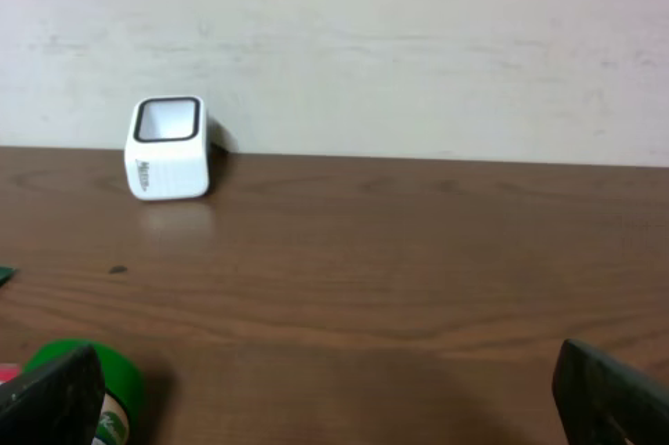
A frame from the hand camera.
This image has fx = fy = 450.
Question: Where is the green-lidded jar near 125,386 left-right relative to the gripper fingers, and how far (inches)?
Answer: left 4.2

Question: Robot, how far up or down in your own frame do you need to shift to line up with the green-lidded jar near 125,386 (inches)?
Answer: down 4.2

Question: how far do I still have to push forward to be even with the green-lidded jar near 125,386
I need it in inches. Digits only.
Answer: 4.2

